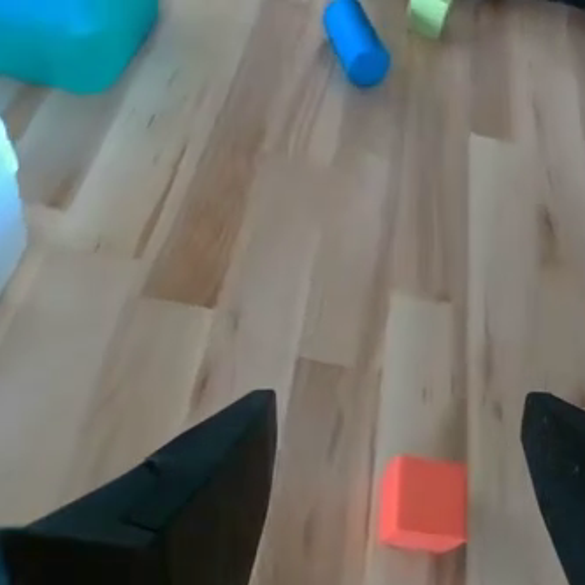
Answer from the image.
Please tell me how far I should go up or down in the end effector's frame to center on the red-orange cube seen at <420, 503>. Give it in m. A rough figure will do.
Down by 0.09 m.

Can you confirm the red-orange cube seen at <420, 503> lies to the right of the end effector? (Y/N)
Y

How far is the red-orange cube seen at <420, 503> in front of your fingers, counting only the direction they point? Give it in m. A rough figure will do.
Roughly 0.09 m.

